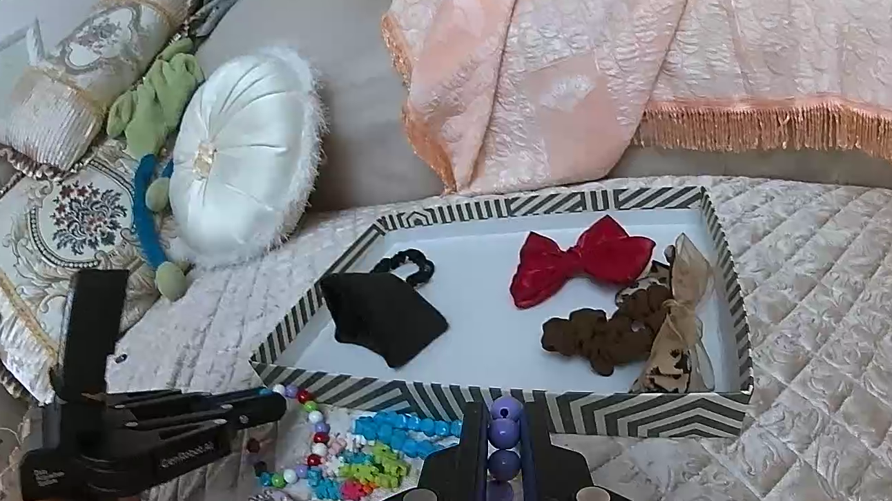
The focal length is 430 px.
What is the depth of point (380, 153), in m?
0.620
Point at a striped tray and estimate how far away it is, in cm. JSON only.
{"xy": [488, 352], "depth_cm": 28.2}
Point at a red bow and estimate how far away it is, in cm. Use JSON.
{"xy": [611, 255], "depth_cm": 29.4}
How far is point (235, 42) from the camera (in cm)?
61.3
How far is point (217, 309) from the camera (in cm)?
48.4
